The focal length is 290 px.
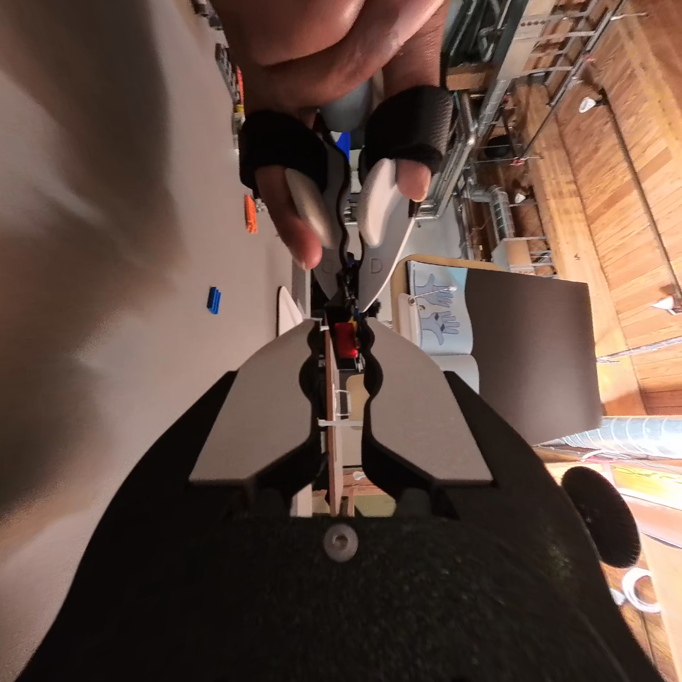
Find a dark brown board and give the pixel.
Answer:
(528, 350)

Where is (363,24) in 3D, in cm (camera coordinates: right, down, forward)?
(0.6, -8.8, 7.9)

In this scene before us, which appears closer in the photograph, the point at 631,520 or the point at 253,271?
the point at 253,271

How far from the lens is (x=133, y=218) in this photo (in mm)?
119

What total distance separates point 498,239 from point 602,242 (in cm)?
100.5

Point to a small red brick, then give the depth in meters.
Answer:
(345, 341), 0.126 meters

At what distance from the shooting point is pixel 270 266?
1.084ft

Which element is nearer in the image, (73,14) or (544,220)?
(73,14)

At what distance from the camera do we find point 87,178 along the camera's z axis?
0.324 ft

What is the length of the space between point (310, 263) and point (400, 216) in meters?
0.055

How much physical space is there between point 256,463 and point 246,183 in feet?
0.380

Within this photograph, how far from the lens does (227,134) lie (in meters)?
0.223

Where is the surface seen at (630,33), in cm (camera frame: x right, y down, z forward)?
(225.2, -239.3, 222.7)

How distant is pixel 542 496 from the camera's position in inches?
2.37

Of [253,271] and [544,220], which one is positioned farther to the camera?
[544,220]

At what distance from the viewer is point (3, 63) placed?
0.075 m

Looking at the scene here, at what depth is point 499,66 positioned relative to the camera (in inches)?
126.33

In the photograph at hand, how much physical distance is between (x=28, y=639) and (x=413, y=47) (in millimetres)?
218

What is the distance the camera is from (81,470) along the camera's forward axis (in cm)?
9.1
